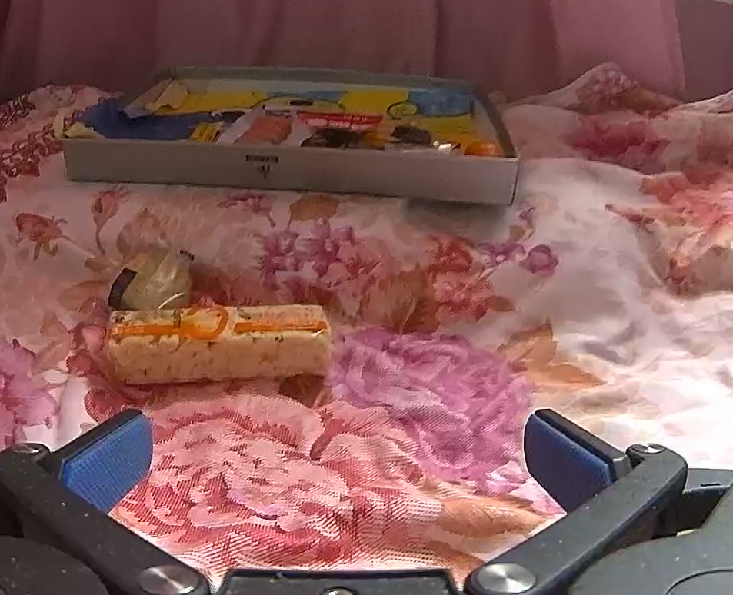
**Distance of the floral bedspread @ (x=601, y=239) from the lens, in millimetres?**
About 383 millimetres from the camera.

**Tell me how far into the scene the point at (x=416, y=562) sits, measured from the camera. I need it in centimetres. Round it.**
The point at (x=416, y=562) sits about 22 centimetres away.

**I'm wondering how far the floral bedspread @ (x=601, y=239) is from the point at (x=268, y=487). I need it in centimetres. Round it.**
Around 28 centimetres, point to point.

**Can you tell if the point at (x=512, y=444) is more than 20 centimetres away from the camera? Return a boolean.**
True

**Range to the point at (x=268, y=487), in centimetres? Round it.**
Maybe 25 centimetres.

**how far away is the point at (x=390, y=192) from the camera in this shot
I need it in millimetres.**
That's 404 millimetres.

